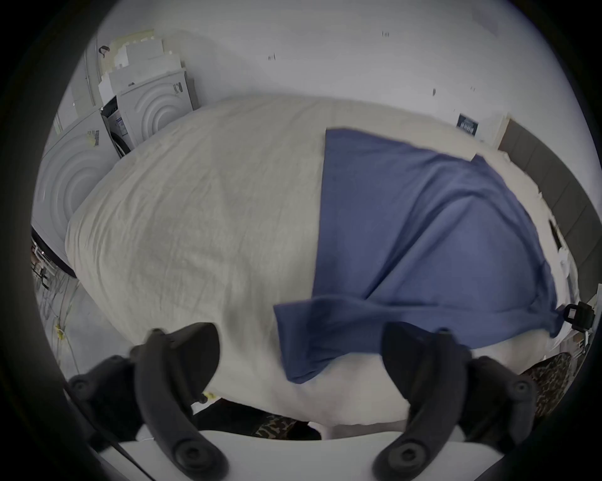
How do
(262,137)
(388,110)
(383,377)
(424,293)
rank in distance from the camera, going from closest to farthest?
(383,377)
(424,293)
(262,137)
(388,110)

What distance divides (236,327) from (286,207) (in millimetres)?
150

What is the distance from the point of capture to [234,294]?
157 millimetres

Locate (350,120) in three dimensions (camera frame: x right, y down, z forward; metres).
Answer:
(0.143, -0.354, 0.430)

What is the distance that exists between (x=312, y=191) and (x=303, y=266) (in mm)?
113

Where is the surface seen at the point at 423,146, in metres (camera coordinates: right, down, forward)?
(0.324, -0.254, 0.358)

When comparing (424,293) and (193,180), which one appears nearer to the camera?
(424,293)

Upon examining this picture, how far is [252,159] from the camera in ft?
0.965

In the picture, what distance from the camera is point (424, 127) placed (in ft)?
1.601

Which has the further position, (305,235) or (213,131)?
(213,131)

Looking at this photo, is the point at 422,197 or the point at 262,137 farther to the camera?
the point at 262,137

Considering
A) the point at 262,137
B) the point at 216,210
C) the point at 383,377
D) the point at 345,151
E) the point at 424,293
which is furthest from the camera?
the point at 262,137

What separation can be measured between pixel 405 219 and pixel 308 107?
22.21 inches

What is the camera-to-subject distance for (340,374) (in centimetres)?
12.0

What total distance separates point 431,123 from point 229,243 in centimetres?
97.2

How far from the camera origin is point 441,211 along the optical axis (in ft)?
0.677

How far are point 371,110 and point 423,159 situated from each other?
44.8 cm

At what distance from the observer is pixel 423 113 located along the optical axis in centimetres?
72.9

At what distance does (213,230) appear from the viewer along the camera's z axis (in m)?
0.202

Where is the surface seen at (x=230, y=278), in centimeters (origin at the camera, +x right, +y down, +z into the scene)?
(-7.1, 3.8, 16.6)

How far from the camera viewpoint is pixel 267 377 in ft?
0.385

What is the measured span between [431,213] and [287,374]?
26.5 cm

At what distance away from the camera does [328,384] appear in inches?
4.56
